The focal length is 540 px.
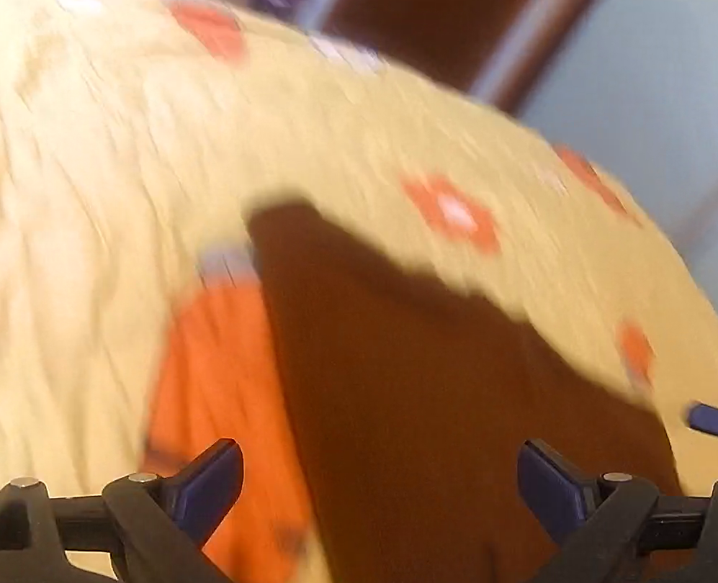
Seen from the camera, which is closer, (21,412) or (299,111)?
(21,412)

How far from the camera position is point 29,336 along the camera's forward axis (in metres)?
0.18

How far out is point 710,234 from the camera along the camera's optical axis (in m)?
0.94

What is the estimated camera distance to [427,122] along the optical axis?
554 mm

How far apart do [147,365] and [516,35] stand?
2672 millimetres

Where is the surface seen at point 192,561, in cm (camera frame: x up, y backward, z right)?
(-3.9, -6.9, -2.5)

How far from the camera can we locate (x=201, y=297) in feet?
0.80

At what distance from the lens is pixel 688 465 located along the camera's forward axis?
1.087ft

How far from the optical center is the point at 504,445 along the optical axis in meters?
0.25

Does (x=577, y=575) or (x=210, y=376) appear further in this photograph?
(x=210, y=376)

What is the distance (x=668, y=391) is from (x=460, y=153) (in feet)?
1.00

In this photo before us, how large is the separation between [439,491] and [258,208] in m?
0.19

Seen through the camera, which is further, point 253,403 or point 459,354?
point 459,354

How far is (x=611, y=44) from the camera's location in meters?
1.24

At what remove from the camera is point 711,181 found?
952 mm

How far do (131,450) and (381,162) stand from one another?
320 millimetres

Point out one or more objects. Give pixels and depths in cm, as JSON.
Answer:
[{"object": "brown garment", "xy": [426, 401], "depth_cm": 24.6}, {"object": "yellow bedspread", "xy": [30, 272], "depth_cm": 20.3}]

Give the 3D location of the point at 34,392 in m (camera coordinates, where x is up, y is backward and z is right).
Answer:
(-0.035, -0.170, -0.120)
